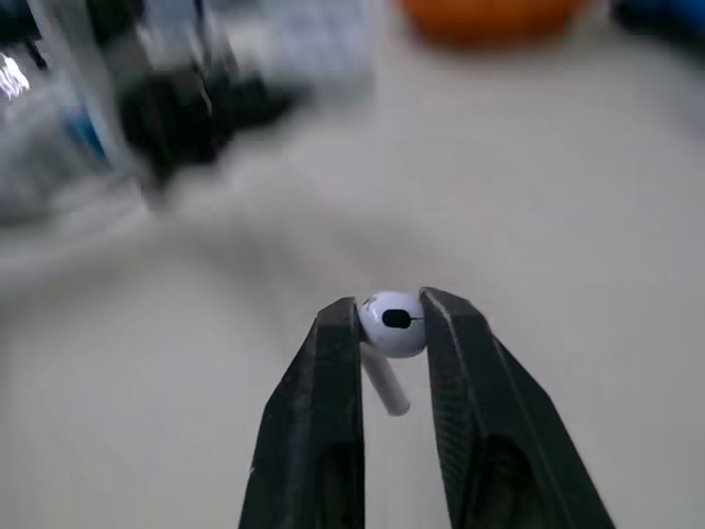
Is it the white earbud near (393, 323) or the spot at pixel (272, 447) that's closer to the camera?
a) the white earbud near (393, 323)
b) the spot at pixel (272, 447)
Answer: b) the spot at pixel (272, 447)
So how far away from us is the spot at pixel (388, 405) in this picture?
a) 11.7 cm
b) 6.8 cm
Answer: a) 11.7 cm
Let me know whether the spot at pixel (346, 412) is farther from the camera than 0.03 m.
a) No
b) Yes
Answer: b) Yes
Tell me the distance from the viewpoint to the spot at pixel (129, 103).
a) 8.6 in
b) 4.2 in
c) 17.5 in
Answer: a) 8.6 in
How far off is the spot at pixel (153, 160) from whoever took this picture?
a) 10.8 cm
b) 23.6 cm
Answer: b) 23.6 cm
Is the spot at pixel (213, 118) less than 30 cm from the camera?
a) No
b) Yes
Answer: b) Yes
